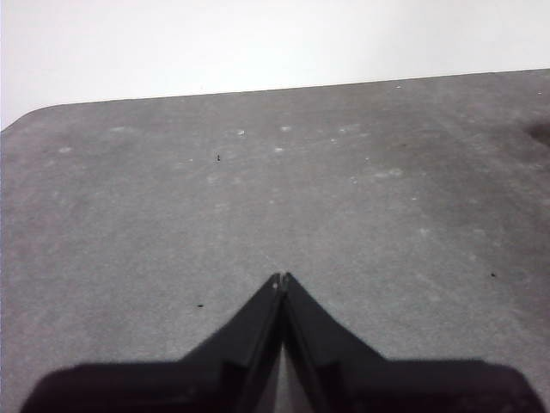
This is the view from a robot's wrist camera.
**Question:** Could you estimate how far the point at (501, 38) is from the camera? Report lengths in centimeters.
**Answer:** Depth: 73.6 centimeters.

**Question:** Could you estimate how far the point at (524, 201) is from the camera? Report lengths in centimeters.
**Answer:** Depth: 37.6 centimeters.

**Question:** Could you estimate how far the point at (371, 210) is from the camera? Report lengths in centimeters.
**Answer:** Depth: 37.6 centimeters.

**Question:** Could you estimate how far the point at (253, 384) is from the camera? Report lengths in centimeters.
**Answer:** Depth: 7.9 centimeters.

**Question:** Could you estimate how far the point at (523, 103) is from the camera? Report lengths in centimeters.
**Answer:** Depth: 60.4 centimeters.

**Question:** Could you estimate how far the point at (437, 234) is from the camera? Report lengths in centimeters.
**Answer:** Depth: 33.9 centimeters.

